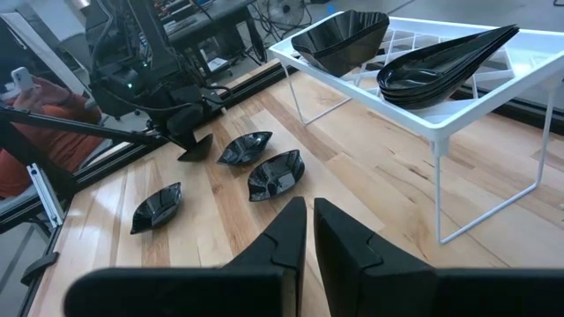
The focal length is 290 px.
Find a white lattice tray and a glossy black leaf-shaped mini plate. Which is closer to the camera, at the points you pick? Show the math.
White lattice tray: pixel (525, 65), depth ≈ 21.7 cm
Glossy black leaf-shaped mini plate: pixel (275, 176), depth ≈ 42.4 cm
Compare the depths: 21.7 < 42.4
Closer: white lattice tray
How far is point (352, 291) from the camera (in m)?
0.064
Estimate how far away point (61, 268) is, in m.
0.477
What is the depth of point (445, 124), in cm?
18.5
